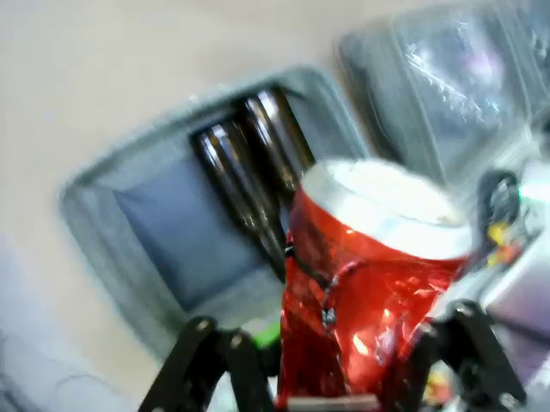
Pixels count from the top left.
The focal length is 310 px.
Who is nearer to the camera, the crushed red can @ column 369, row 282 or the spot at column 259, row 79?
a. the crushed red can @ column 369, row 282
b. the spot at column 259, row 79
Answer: a.
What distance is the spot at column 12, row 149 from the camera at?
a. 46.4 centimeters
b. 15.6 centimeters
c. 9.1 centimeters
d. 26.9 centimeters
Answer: d.
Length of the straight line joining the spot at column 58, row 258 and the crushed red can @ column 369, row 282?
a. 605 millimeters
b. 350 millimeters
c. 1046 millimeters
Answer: b.
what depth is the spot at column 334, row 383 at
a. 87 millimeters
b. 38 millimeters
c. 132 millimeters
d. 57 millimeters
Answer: a.
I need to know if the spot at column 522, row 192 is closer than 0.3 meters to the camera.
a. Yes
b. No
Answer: b.
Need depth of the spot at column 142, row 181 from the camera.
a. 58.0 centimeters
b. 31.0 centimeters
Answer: b.
